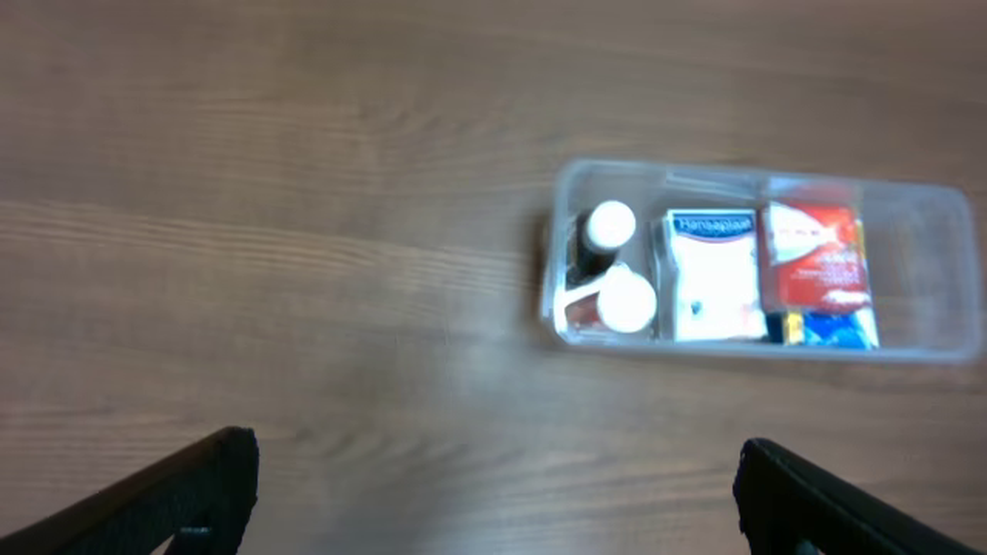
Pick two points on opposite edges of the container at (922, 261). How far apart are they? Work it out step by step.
Physical size ≈ 14.2 cm
Edges: (759, 356), (769, 170)
Apparent size = √((769 − 759)² + (356 − 170)²) = 186 px
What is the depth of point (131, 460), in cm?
39.1
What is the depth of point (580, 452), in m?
0.42
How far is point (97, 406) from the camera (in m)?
0.40
